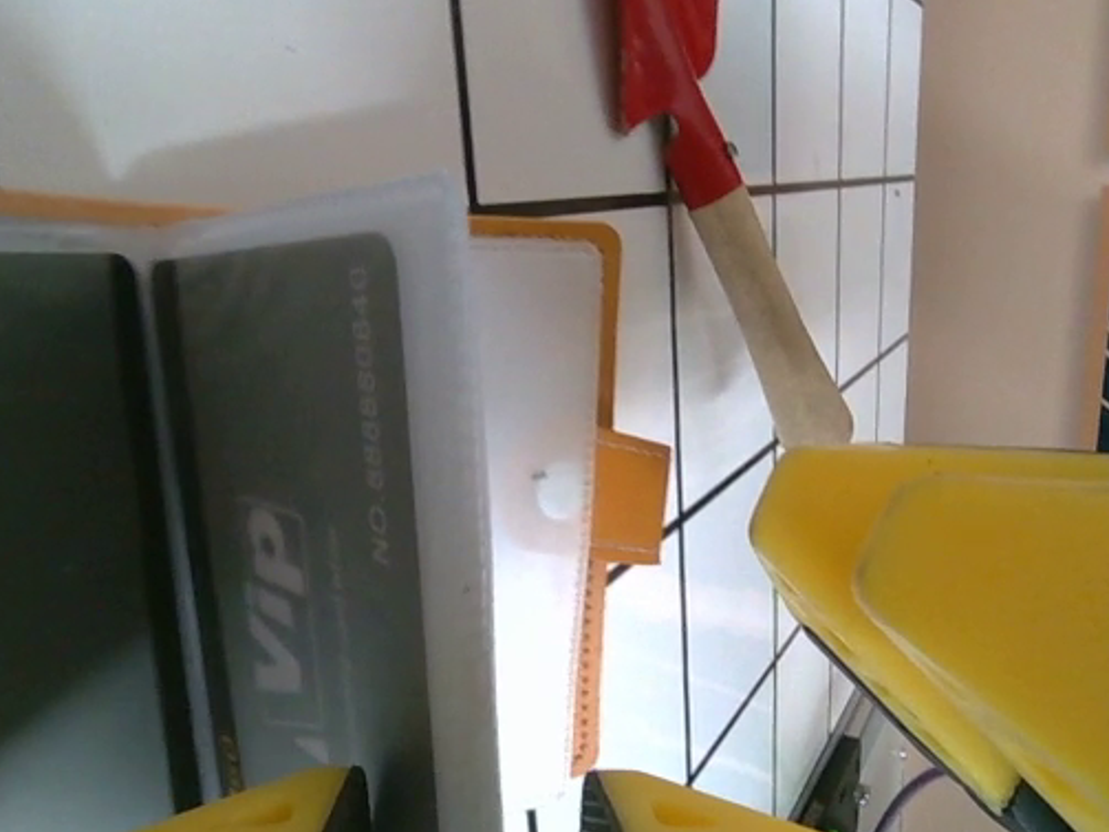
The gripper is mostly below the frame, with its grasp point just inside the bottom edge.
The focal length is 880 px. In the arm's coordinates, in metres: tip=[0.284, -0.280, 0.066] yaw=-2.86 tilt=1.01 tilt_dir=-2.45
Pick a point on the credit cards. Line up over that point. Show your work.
Credit cards: at (281, 555)
Going straight down, the gripper lands at: (282, 745)
Error right in the image ≈ -0.003 m
Error up in the image ≈ 0.026 m
Image right, in the arm's axes = (cos(yaw), sin(yaw)) = (cos(-2.86), sin(-2.86)) = (-0.961, -0.278)
Image up, in the arm's axes = (-sin(yaw), cos(yaw)) = (0.278, -0.961)
Move = error right × image right + error up × image up = -0.003 × (-0.961, -0.278) + 0.026 × (0.278, -0.961) = (0.010, -0.024) m
New position = tip + move = (0.284, -0.280) + (0.010, -0.024) = (0.294, -0.304) m
Length of the move = √(0.010² + (-0.024)²) = 0.026 m
Lined up to begin with (within 0.02 m)? 0.026 ≥ 0.02, so no
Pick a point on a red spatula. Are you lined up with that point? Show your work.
Red spatula: at (664, 56)
Going straight down, the gripper lands at: (282, 745)
Error right in the image ≈ 0.151 m
Error up in the image ≈ 0.131 m
Image right, in the arm's axes = (cos(yaw), sin(yaw)) = (cos(-2.86), sin(-2.86)) = (-0.961, -0.278)
Image up, in the arm's axes = (-sin(yaw), cos(yaw)) = (0.278, -0.961)
Move = error right × image right + error up × image up = 0.151 × (-0.961, -0.278) + 0.131 × (0.278, -0.961) = (-0.109, -0.168) m
New position = tip + move = (0.284, -0.280) + (-0.109, -0.168) = (0.175, -0.448) m
Length of the move = √((-0.109)² + (-0.168)²) = 0.200 m
Lined up (within 0.02 m)? 0.200 ≥ 0.02, so no
